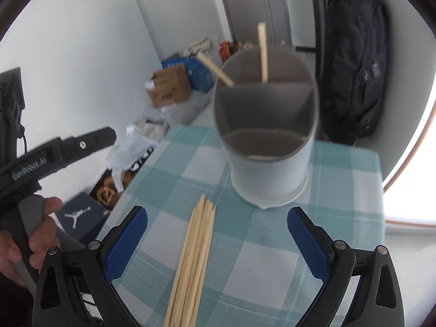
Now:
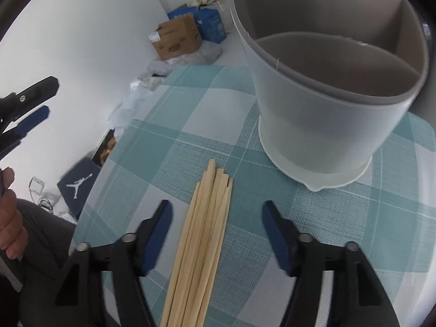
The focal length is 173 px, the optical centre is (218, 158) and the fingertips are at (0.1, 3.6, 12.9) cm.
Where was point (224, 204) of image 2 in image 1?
[210, 220]
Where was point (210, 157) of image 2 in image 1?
[201, 192]
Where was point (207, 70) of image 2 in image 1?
[197, 130]
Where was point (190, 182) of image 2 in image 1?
[189, 208]
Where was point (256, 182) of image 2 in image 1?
[230, 206]
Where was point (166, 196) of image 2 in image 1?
[172, 217]
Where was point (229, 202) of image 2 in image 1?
[214, 219]
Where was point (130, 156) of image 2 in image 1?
[144, 192]
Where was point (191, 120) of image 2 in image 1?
[188, 168]
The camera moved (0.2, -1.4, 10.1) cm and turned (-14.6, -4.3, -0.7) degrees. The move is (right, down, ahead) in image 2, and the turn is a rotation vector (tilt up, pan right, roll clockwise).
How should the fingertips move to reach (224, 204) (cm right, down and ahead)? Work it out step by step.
Same point in image 1: (210, 220)
Lens distortion: too large to triangulate
Estimated depth ≈ 14.3 cm
Right of the camera = (x - centre x) * depth / focal length = (224 - 218) * 14.3 / 173 = 0.5 cm
Down from the camera = (y - centre y) * depth / focal length = (204 - 158) * 14.3 / 173 = 3.8 cm
From the fingertips = (right, down, depth) - fingertips = (0.5, 3.8, 14.3) - (0.1, 3.6, 12.9) = (0.4, 0.2, 1.4) cm
Between the fingers? maybe
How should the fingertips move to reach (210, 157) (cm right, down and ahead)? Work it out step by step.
Same point in image 1: (201, 192)
Lens distortion: too large to triangulate
Estimated depth ≈ 17.4 cm
Right of the camera = (x - centre x) * depth / focal length = (210 - 218) * 17.4 / 173 = -0.8 cm
Down from the camera = (y - centre y) * depth / focal length = (157 - 158) * 17.4 / 173 = -0.1 cm
From the fingertips = (right, down, depth) - fingertips = (-0.8, -0.1, 17.4) - (0.1, 3.6, 12.9) = (-0.9, -3.7, 4.5) cm
Between the fingers? no
